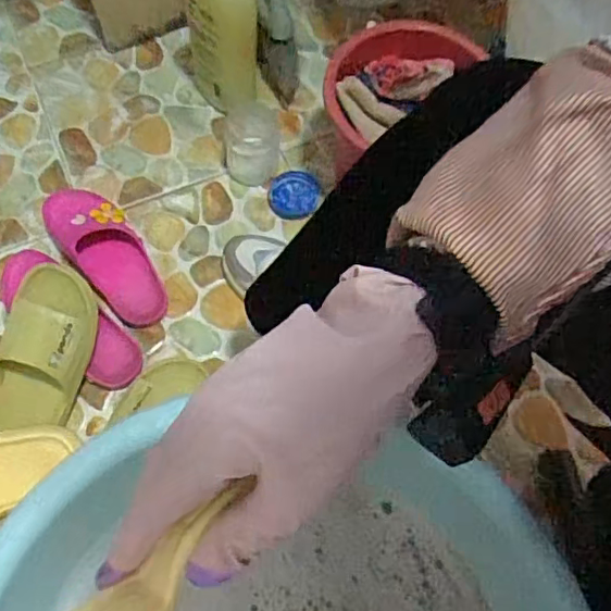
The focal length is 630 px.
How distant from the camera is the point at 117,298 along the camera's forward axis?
799 mm

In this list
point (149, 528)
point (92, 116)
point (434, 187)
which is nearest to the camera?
point (149, 528)

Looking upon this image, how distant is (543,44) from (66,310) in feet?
1.950

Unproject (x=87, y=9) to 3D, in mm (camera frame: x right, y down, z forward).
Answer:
(-343, -459, 987)

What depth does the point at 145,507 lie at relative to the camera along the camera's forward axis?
274 mm

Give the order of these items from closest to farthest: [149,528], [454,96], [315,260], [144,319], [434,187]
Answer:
[149,528], [434,187], [454,96], [315,260], [144,319]

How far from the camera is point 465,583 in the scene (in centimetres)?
50.9

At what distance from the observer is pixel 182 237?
2.849 ft

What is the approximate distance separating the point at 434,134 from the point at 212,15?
47.5 cm

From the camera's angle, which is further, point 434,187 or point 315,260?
point 315,260

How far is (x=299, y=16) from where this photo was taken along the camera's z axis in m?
1.015

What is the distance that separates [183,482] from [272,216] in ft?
2.133

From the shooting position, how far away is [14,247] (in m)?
0.844

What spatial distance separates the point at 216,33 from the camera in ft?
2.731

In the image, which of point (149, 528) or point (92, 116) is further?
point (92, 116)

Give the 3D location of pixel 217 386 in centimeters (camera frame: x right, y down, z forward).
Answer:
(-4.2, 3.8, 29.0)

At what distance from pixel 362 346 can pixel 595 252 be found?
12.1cm

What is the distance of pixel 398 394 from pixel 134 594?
0.153 metres

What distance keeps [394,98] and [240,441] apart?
0.598 metres

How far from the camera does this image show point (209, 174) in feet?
2.977

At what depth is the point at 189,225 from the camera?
2.869 feet

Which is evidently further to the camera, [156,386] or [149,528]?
[156,386]

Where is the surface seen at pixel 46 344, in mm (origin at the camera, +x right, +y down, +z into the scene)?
(-294, 45, 694)
